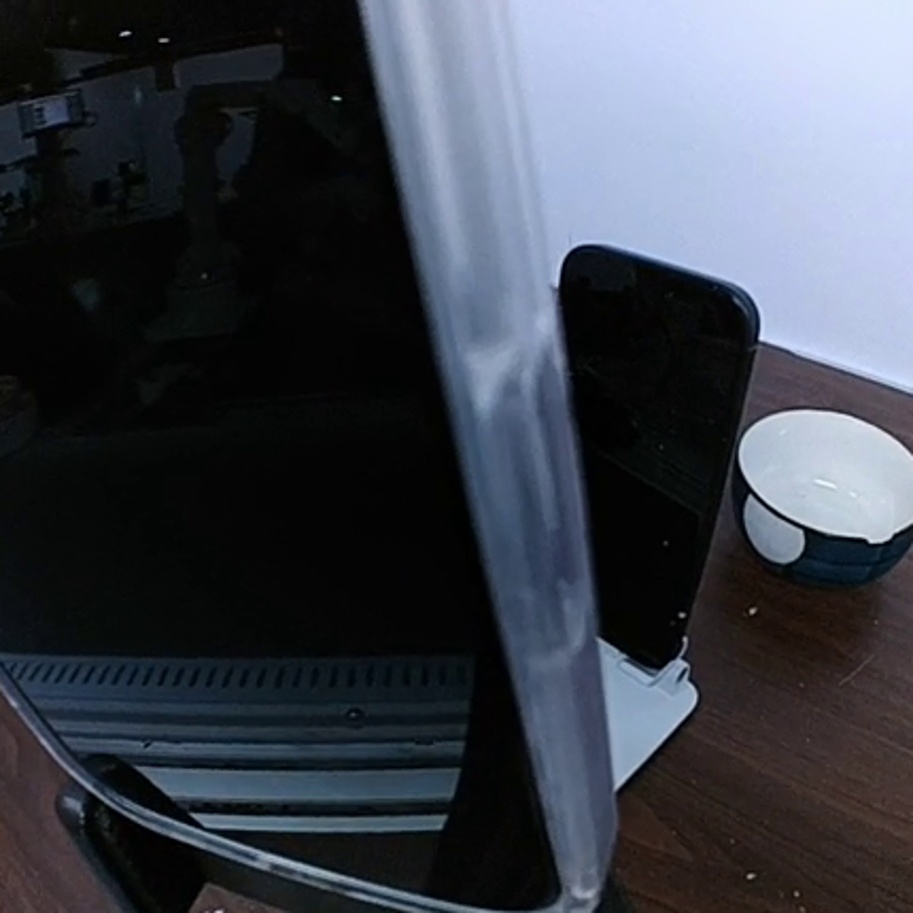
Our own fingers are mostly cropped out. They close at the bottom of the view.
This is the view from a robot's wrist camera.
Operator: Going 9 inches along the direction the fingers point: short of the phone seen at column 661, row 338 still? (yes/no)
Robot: No.
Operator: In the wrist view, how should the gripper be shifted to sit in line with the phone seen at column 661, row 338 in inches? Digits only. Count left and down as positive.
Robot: [-1.7, -1.9]
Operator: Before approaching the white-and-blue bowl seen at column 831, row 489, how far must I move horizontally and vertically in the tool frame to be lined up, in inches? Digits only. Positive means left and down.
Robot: [-7.6, 2.8]
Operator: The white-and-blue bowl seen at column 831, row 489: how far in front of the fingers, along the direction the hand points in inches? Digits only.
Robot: 12.7
